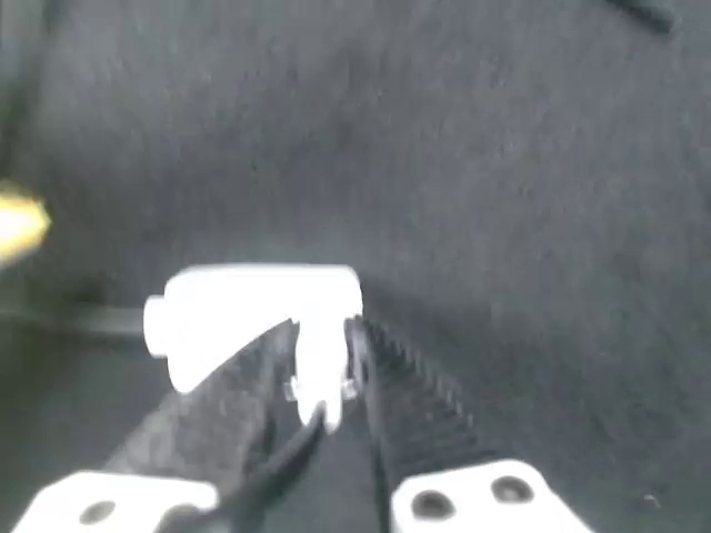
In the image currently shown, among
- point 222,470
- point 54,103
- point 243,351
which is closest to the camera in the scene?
point 222,470

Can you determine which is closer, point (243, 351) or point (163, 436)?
point (163, 436)

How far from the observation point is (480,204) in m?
0.134

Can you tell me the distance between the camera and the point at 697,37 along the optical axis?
128 millimetres

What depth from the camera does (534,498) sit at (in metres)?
0.075

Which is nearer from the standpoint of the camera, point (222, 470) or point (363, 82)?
point (222, 470)

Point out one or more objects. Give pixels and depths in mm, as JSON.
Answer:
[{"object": "white plug", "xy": [262, 315], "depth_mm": 128}]

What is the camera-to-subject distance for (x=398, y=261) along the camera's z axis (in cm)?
13.6

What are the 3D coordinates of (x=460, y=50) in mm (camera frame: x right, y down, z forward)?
(28, -53, 129)

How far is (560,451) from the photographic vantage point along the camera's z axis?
0.143 m

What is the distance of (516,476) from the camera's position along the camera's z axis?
0.257ft

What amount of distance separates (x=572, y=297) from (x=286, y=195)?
0.082 m

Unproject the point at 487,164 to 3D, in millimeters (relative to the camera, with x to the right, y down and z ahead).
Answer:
(36, -25, 132)

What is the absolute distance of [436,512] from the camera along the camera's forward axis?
0.075 meters

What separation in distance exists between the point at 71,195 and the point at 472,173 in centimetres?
10.7

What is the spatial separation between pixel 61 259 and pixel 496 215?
0.118 m

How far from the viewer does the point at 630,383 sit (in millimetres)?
140

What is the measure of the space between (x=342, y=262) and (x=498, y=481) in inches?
2.81
